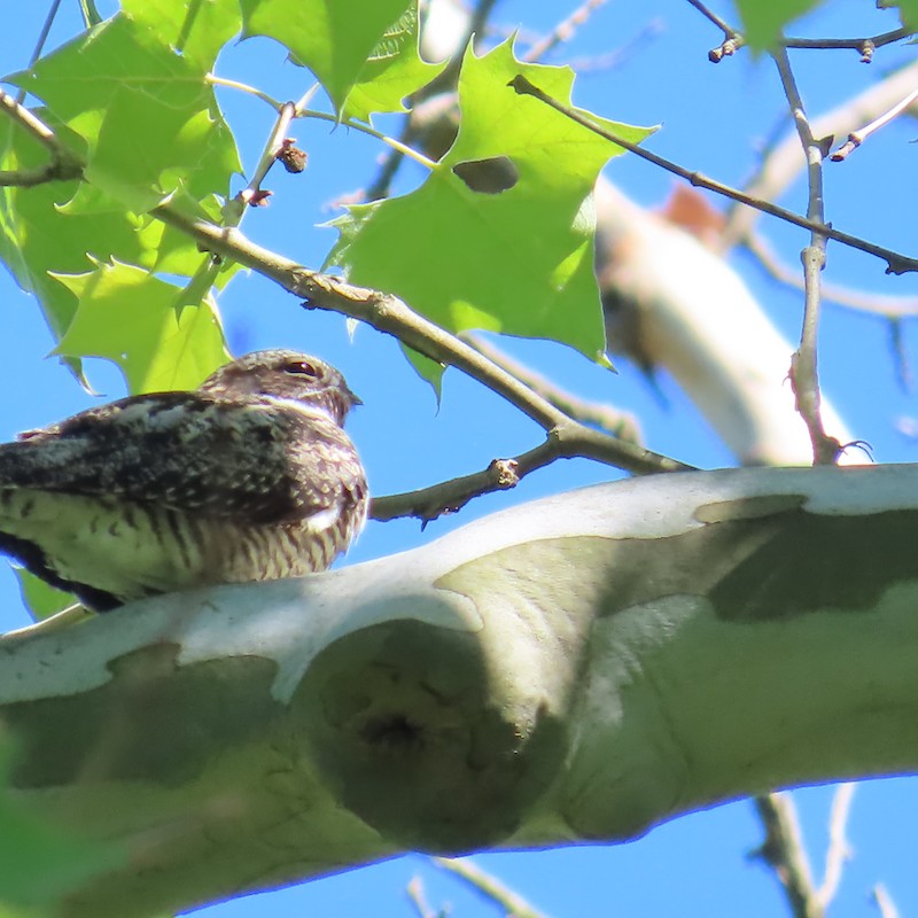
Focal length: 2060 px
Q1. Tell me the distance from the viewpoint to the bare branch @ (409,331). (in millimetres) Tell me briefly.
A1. Somewhere near 729 millimeters.

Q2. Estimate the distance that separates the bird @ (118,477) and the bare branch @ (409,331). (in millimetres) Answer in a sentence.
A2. The distance is about 124 millimeters.

